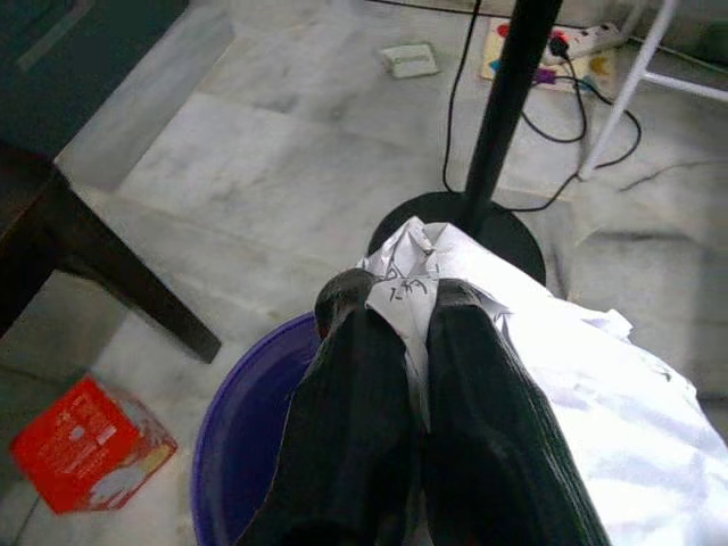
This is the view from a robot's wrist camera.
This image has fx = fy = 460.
Question: Work out how far pixel (106, 365) is from the camera's viewpoint. Report lengths in meters.
Answer: 0.71 metres

Question: Work out how far pixel (668, 413) is from the camera's viewpoint. Report lengths in meters.
Answer: 0.09 metres

Question: Work out how far pixel (162, 134) is from the camera's viewpoint. Report lengths in meters.
Answer: 0.90 metres

Question: Work out how far pixel (337, 39) is from the camera's viewpoint. Report lengths in meters.
Answer: 1.00 metres

Question: Work out how far pixel (619, 499) is from the camera's viewpoint. Report lengths in meters.
Answer: 0.08 metres

Question: Work out how far pixel (156, 496) is from the camera's viewpoint. Report lengths in meters.
Answer: 0.63 metres

Question: What distance separates pixel (106, 365) from pixel (162, 134), in meters?
Answer: 0.45 metres

Question: How far is pixel (156, 496) located from pixel (619, 499), in meters?
Answer: 0.69 metres

